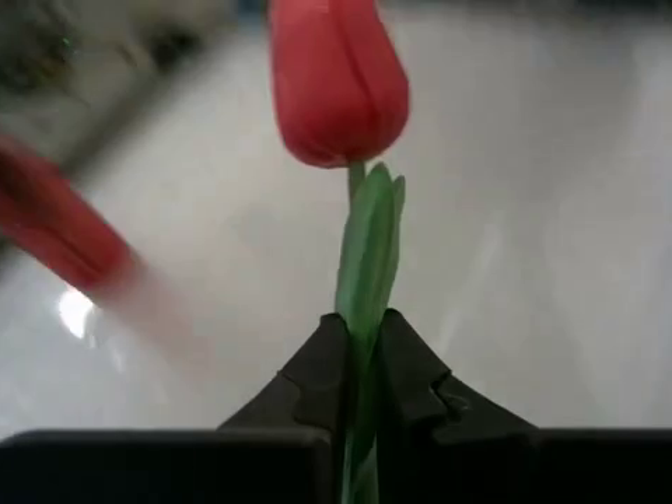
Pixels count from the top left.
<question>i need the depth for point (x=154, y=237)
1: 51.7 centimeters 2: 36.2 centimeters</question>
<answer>2</answer>
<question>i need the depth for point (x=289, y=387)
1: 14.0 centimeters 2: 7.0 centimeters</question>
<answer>2</answer>
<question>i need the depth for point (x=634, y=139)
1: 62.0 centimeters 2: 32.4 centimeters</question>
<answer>2</answer>
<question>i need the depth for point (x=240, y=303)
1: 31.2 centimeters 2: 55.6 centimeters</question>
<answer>1</answer>
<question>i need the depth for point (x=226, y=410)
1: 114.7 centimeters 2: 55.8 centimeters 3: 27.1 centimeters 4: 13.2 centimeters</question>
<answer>3</answer>
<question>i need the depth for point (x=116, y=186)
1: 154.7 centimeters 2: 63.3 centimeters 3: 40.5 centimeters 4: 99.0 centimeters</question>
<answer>3</answer>
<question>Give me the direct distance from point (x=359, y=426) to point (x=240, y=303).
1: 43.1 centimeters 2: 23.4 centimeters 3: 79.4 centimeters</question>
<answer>2</answer>
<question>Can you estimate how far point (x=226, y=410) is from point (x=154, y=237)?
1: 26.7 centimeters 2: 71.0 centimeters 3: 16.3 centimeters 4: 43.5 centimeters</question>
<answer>3</answer>
